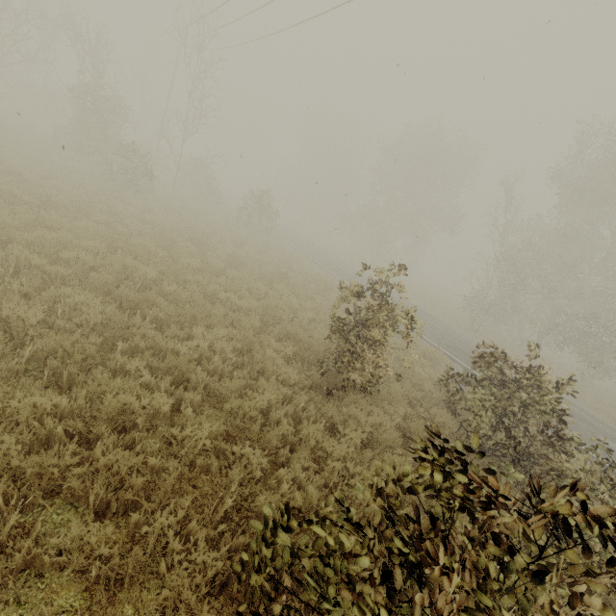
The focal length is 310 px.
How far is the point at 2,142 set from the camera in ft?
47.1

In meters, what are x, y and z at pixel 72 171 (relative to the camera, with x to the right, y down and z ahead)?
(-11.55, -6.68, 15.12)

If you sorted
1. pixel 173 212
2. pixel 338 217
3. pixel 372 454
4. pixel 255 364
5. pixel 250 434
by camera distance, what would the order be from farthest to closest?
1. pixel 338 217
2. pixel 173 212
3. pixel 255 364
4. pixel 372 454
5. pixel 250 434

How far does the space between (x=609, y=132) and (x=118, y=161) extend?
1121 inches

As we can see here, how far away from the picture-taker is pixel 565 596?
2.16m

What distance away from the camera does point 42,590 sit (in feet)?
8.61

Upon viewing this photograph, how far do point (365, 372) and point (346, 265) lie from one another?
21413mm

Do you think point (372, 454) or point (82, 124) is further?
point (82, 124)

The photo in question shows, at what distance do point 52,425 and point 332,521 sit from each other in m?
3.52

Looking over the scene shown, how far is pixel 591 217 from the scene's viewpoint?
64.5 feet

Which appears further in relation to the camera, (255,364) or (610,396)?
(610,396)

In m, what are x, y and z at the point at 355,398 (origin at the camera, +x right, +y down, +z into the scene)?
(0.96, 1.84, 6.23)

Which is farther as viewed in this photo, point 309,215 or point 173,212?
point 309,215

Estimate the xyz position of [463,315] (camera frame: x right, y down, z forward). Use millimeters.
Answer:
(14746, 685, 29219)

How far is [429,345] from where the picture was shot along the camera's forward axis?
581 inches

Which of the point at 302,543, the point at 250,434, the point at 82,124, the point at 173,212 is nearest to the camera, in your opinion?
the point at 302,543

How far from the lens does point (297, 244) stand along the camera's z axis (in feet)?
84.7

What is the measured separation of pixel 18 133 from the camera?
1741 cm

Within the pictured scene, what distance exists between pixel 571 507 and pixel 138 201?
1720cm

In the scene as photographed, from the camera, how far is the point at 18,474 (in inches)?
118

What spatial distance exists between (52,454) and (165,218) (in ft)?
44.3

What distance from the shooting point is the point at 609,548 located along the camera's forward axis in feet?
12.7
